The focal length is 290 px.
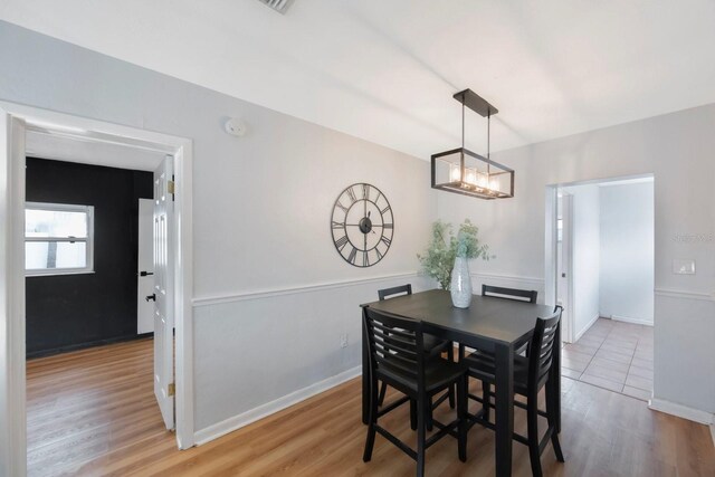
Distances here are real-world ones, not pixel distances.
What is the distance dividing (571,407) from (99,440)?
3680mm

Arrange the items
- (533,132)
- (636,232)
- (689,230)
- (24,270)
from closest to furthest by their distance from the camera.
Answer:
1. (24,270)
2. (689,230)
3. (533,132)
4. (636,232)

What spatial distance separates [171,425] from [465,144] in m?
3.82

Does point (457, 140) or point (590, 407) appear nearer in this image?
point (590, 407)

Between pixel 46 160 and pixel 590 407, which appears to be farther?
pixel 46 160

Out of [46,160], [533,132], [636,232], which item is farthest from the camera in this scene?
[636,232]

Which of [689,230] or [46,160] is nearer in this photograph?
[689,230]

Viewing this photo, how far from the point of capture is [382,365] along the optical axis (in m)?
1.89

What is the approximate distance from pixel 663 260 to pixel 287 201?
325 centimetres

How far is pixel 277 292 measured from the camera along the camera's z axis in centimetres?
242

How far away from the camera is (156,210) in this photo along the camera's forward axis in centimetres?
251

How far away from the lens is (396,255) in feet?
11.5

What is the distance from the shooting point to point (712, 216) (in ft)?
7.38

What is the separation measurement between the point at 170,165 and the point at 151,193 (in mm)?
2860

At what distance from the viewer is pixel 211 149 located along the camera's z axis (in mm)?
2070

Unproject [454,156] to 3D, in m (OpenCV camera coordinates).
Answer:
(1.17, -0.99, 3.48)

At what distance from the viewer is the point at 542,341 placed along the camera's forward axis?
5.25 feet

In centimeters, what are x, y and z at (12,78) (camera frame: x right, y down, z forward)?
(-173, -80, 144)

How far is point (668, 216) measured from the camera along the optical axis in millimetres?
2418

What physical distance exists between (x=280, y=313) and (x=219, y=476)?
1089 millimetres

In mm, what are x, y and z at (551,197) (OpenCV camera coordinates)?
(2170, -463, 3209)

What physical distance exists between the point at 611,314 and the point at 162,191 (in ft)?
22.5

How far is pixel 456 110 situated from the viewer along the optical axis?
244 centimetres
